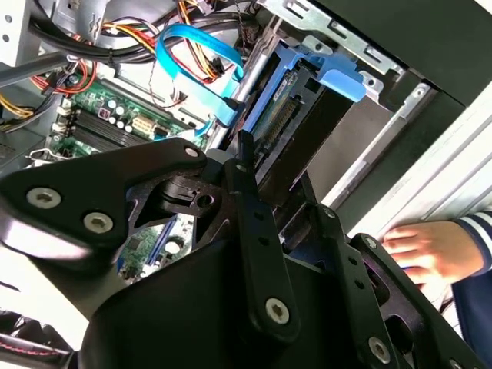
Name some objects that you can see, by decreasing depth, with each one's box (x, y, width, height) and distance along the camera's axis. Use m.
- green motherboard: [53, 81, 155, 76]; 0.320 m
- black cable bundle: [29, 0, 210, 64]; 0.204 m

